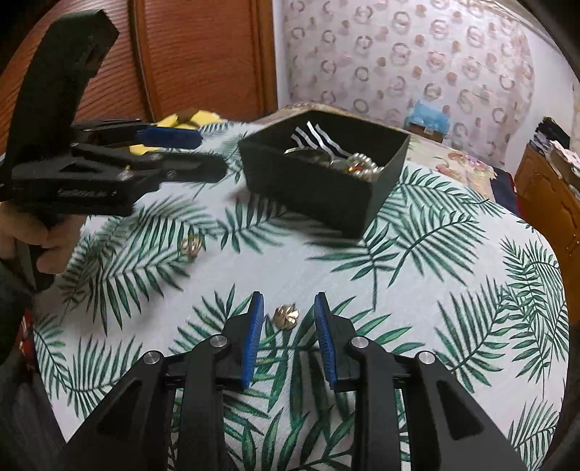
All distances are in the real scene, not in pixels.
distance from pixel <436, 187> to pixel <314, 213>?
Roughly 164 millimetres in a straight line.
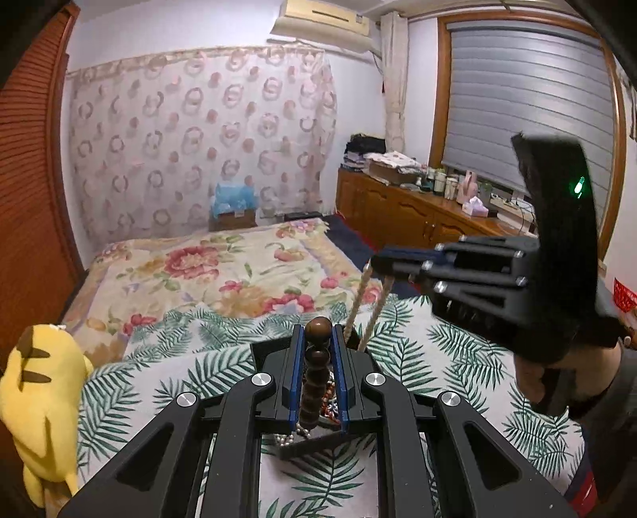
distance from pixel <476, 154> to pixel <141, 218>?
Roughly 2642 millimetres in a straight line.
